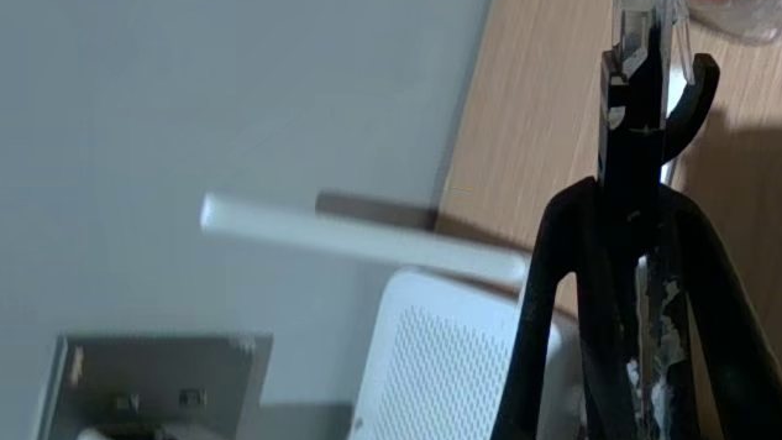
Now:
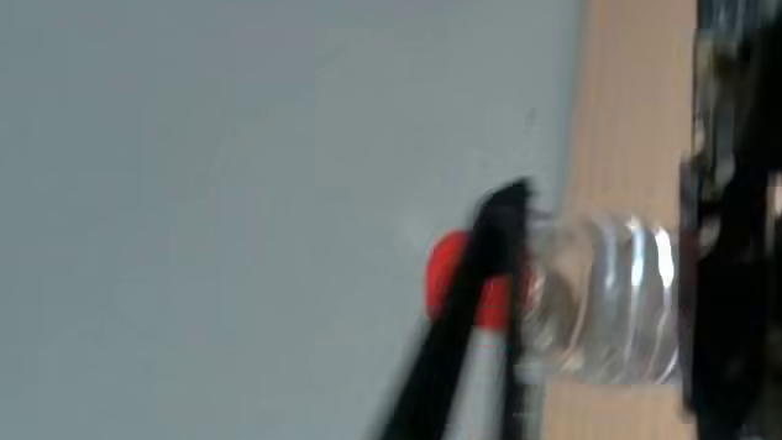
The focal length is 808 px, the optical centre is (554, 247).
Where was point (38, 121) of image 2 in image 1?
out of view
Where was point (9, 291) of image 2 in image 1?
out of view
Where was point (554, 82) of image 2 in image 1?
out of view
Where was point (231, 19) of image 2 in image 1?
out of view
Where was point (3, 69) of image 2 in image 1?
out of view
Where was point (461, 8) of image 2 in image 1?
out of view
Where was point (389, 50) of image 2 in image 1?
out of view
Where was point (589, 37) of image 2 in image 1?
out of view
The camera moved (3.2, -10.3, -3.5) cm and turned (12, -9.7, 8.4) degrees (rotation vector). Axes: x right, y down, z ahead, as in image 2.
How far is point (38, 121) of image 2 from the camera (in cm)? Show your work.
Match in image 1: out of view, so can't triangulate
Depth by eye: about 32.0 cm
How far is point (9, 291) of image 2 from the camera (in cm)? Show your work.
Match in image 1: out of view, so can't triangulate
Depth by eye: about 31.2 cm
